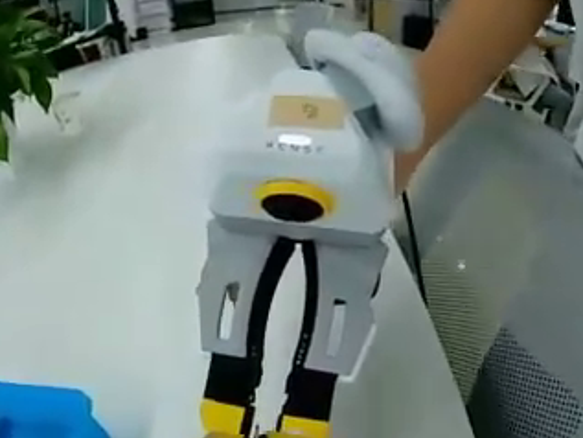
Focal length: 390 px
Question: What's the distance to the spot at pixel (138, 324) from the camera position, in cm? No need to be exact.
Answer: About 30 cm.

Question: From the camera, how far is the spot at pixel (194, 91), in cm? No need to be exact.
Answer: About 84 cm.

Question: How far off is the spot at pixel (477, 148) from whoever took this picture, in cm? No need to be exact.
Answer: About 32 cm.

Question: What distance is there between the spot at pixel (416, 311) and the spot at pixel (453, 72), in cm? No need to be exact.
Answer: About 19 cm.

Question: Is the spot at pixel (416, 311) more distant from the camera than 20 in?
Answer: No.

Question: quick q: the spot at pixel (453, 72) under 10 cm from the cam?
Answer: No.

